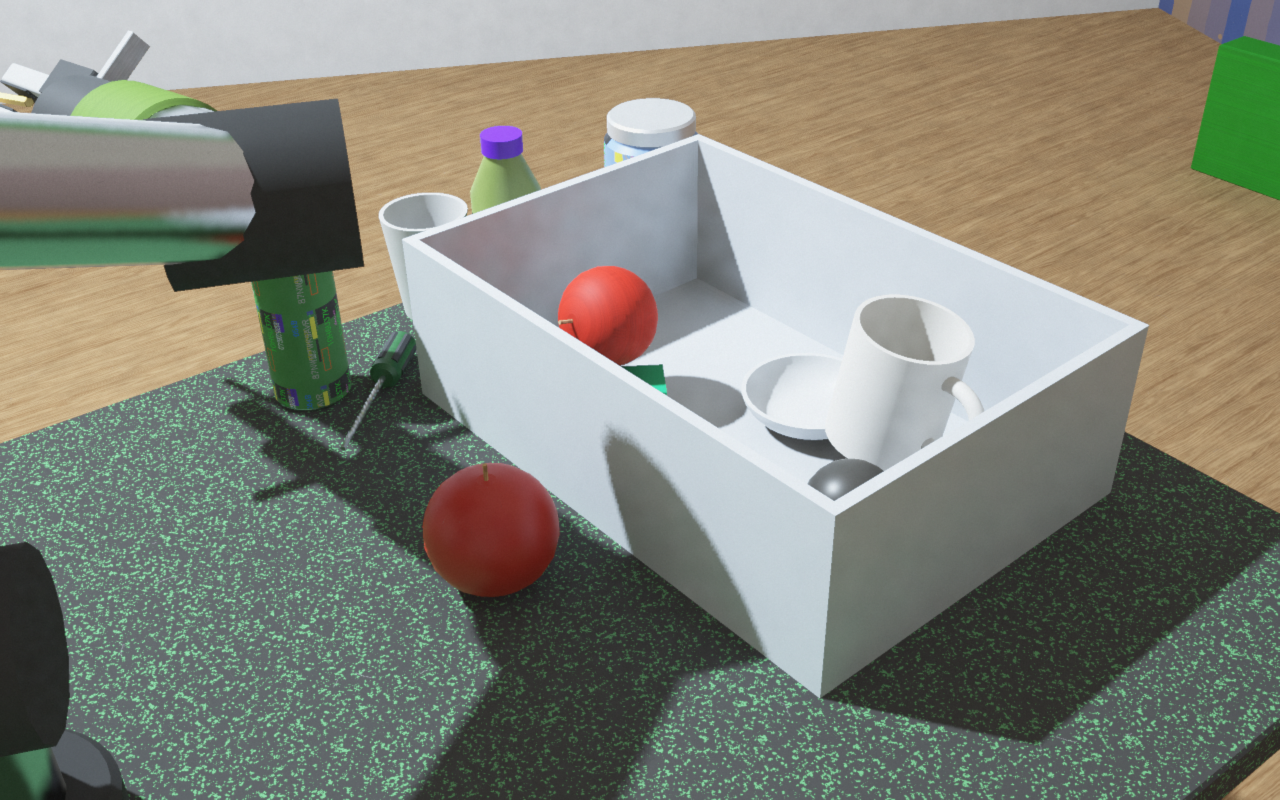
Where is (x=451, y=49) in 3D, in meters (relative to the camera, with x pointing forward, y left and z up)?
(3.914, 0.564, 1.049)

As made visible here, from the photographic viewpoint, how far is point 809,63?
153.83 inches

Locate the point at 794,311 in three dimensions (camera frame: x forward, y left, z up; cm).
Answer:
(96.6, -11.4, 6.5)

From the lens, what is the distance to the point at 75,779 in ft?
1.943

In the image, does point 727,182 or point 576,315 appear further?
point 727,182

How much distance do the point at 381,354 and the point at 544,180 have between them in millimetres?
2379

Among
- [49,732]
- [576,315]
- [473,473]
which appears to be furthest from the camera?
[576,315]

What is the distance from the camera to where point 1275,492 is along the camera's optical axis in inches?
84.97

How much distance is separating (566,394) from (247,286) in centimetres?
221.8

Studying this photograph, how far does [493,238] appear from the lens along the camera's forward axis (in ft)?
2.916

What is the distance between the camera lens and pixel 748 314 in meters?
0.993

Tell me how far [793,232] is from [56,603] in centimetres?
55.6

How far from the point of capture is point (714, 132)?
11.408ft

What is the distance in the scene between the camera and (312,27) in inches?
149.61

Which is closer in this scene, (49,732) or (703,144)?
(49,732)

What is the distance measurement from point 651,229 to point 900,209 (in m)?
2.192

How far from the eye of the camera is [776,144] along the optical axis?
3403 mm
